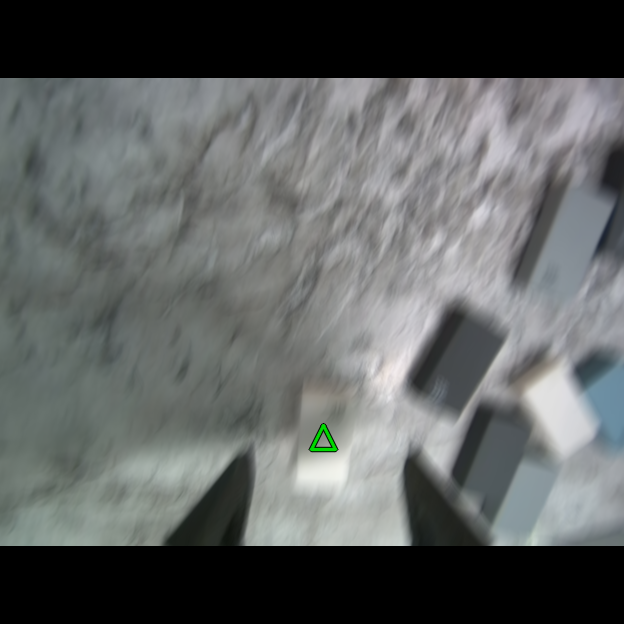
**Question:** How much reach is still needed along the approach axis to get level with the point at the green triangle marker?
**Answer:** 2.0 cm

